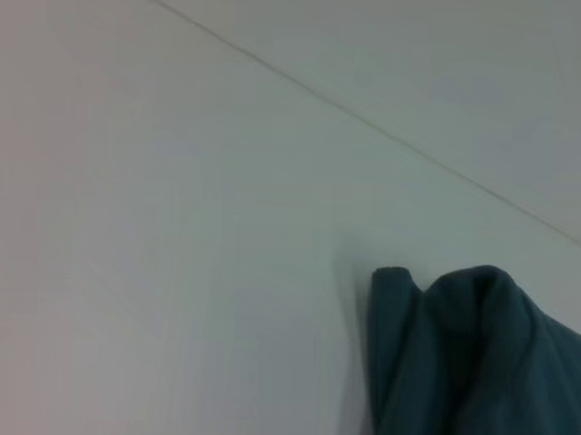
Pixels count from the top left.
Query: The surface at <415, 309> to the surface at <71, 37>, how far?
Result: 15.5 cm
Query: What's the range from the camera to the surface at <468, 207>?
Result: 34.8 cm
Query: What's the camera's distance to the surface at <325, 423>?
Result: 22.6 cm
